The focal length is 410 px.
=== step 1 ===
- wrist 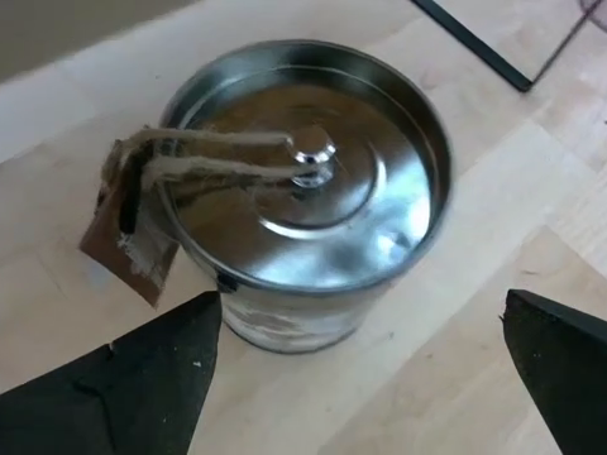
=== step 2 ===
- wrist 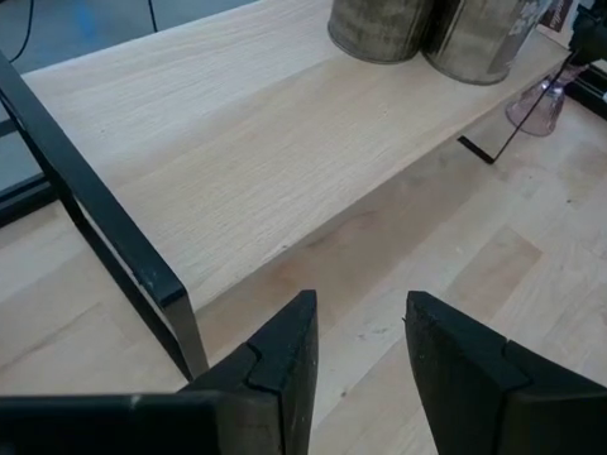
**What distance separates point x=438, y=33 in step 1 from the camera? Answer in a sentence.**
Its depth is about 25.4cm.

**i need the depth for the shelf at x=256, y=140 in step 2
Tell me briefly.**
Looks like 25.4cm.

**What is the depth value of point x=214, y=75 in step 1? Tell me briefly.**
Roughly 11.9cm from the viewpoint.

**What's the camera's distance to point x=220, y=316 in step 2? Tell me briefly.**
Somewhere near 34.2cm.

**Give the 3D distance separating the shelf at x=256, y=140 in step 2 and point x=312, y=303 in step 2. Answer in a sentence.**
It comes to 17.5cm.

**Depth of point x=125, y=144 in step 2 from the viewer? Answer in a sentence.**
I'd say 24.0cm.

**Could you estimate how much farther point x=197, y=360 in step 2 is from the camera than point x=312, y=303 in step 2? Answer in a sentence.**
That's about 12.9cm.

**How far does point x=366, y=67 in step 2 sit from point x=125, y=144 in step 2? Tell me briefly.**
Around 18.0cm.

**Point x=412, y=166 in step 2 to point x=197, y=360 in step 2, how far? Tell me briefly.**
Estimated: 17.6cm.

